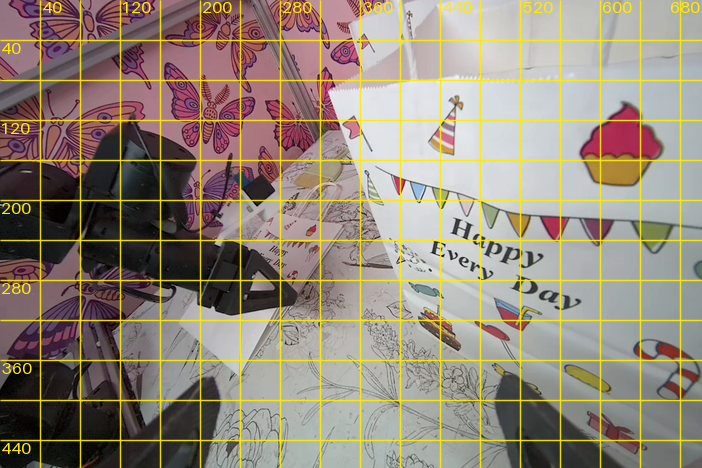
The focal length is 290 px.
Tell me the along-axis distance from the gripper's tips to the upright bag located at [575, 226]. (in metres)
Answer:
Estimated 0.051 metres.
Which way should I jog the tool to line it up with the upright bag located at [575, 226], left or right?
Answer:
Looks like right.
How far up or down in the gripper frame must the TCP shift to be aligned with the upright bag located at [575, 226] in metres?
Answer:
Moving 0.033 metres up aligns it.
